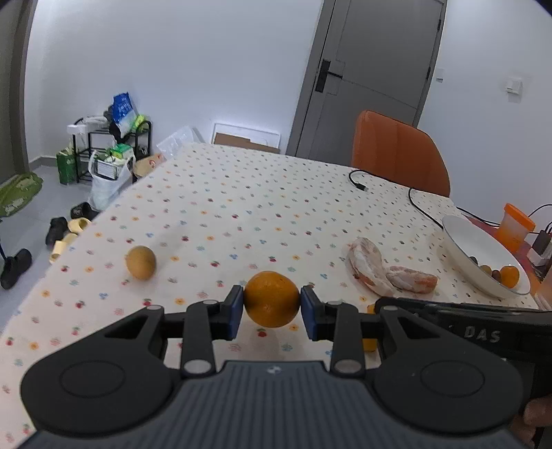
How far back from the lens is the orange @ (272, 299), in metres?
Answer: 0.137
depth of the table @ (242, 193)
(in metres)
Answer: 0.365
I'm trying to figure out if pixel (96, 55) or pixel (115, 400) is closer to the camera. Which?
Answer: pixel (115, 400)
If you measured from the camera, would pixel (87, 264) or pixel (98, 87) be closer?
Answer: pixel (87, 264)
